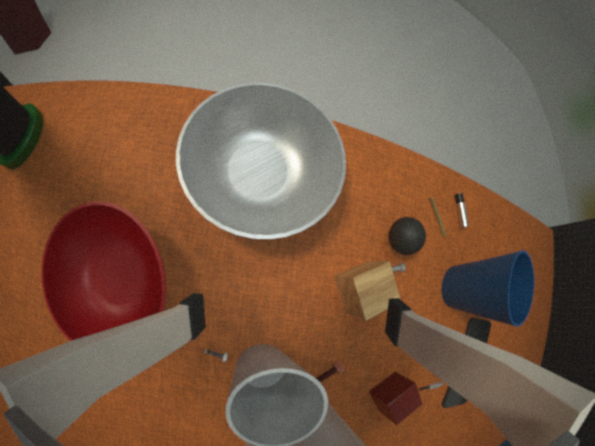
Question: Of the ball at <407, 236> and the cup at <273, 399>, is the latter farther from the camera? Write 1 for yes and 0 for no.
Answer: 0

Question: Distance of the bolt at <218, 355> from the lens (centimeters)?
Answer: 20.0 centimeters

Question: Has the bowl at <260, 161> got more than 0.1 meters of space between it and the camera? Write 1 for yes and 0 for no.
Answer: 1

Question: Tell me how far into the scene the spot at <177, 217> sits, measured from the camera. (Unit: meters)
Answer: 0.217 meters

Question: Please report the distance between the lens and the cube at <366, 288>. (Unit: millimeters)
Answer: 211 millimeters

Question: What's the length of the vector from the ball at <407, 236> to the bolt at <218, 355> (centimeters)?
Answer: 22.1 centimeters

